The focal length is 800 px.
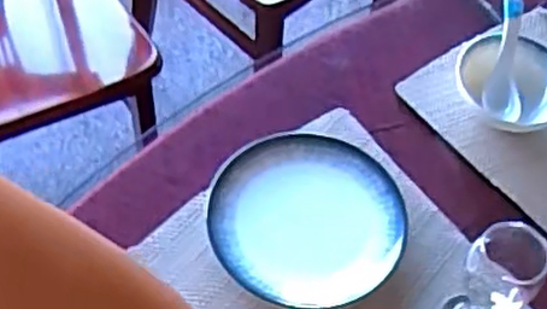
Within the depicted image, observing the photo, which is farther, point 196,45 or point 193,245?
point 196,45

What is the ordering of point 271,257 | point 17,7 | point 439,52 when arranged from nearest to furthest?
point 271,257 → point 439,52 → point 17,7

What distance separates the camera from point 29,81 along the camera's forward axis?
1744 millimetres

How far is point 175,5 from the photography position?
5.998 ft

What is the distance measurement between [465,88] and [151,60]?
65.4 cm

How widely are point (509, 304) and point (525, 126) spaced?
0.751ft

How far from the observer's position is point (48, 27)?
179.0 cm

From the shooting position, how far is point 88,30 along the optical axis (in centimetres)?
155.7

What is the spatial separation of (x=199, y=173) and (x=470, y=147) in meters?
0.271

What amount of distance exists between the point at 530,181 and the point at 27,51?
4.465ft

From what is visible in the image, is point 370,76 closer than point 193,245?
No

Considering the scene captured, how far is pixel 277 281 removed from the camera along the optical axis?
67.8 centimetres

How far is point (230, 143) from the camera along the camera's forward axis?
0.767 m

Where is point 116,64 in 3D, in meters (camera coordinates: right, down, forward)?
(-0.312, -0.178, 1.595)

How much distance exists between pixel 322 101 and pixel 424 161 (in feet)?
0.392

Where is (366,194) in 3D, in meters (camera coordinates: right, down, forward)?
(0.086, 0.037, 0.735)

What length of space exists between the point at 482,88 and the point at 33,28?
4.151ft

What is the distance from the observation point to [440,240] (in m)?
0.737

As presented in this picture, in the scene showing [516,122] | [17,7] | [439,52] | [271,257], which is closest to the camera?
[271,257]

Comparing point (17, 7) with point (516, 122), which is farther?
point (17, 7)

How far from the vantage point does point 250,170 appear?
2.455 feet

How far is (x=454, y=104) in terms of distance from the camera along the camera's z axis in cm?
82.5

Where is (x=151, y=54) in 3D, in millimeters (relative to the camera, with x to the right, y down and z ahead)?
(-200, -162, 1311)
